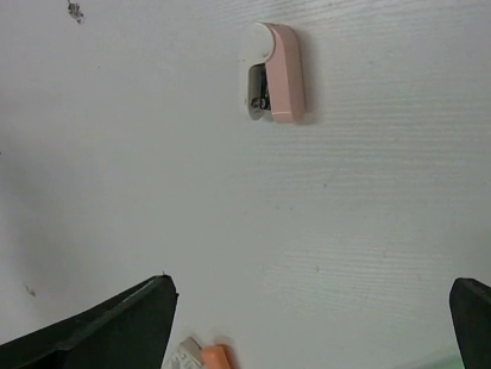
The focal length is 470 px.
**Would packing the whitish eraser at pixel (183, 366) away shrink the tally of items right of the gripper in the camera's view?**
no

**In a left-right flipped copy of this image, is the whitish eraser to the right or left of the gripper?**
right

